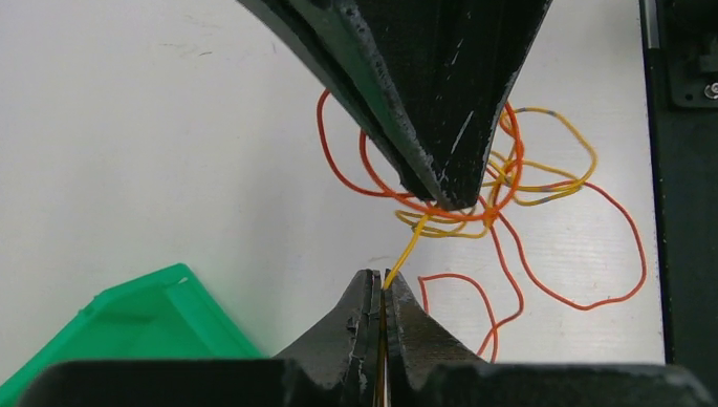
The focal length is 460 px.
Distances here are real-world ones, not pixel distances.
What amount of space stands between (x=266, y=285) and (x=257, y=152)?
0.402ft

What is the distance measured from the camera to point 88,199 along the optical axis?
17.23 inches

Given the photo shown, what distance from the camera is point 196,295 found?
36.3 centimetres

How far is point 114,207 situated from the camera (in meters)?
0.432

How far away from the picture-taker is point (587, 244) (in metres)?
0.367

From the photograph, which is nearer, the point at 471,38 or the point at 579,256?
the point at 471,38

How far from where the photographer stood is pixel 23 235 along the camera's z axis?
437mm

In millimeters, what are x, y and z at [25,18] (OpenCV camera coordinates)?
(-345, -191, 501)

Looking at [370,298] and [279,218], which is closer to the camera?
[370,298]

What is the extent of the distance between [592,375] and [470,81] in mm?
95

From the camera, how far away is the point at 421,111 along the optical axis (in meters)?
0.110

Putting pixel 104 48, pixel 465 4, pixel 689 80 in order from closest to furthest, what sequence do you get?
pixel 465 4 < pixel 689 80 < pixel 104 48

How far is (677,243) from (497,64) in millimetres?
339

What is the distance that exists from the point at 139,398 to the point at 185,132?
44.3 cm

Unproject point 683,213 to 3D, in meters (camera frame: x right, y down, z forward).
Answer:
(0.274, 0.008, 0.363)

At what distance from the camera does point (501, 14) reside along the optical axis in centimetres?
11.2

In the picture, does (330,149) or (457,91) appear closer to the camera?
(457,91)

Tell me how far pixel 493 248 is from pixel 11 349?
16.92 inches

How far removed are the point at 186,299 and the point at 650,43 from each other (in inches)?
18.24

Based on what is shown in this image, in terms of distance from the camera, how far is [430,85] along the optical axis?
10.9cm

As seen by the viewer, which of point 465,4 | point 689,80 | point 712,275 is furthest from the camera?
point 689,80

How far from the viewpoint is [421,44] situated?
10.3cm

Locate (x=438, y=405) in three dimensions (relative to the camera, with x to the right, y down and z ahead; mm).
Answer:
(6, 15, 34)
